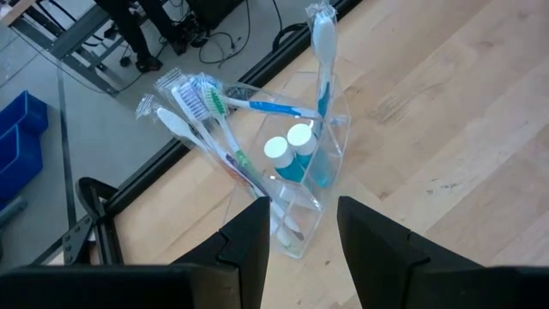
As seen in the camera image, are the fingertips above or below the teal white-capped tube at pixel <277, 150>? The fingertips appear below the teal white-capped tube at pixel <277, 150> in the camera image.
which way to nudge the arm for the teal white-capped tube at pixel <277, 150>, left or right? From what I can see, left.
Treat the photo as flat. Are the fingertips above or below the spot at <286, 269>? The fingertips appear above the spot at <286, 269> in the photo.
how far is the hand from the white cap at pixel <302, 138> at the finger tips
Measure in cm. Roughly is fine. Close to 13 centimetres.
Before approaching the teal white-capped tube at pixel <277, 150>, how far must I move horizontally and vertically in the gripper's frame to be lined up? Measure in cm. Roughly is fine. Move 1 centimetre left and 2 centimetres down.
